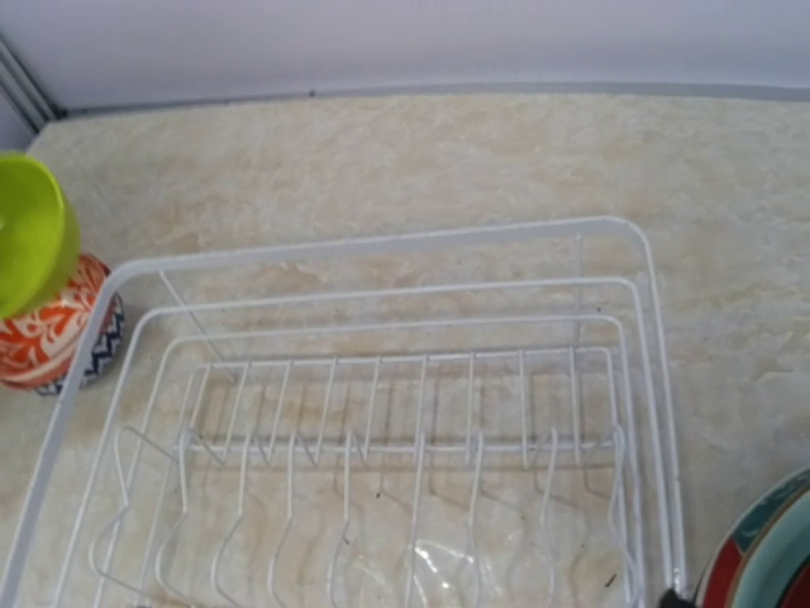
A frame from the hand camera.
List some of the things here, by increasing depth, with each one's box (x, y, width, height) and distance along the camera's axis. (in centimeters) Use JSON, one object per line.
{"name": "white wire dish rack", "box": [52, 217, 635, 391], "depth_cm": 38.9}
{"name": "lime green bowl", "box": [0, 155, 81, 164], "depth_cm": 41.1}
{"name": "orange patterned bowl", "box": [0, 253, 109, 135], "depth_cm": 47.1}

